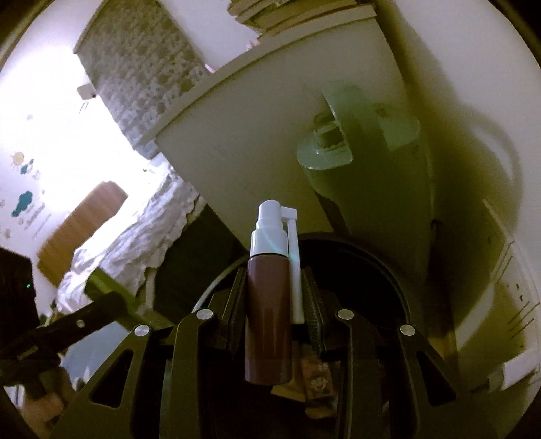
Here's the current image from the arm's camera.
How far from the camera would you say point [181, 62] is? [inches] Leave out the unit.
45.3
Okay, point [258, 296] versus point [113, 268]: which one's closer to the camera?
point [258, 296]
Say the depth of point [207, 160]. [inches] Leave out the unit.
16.6
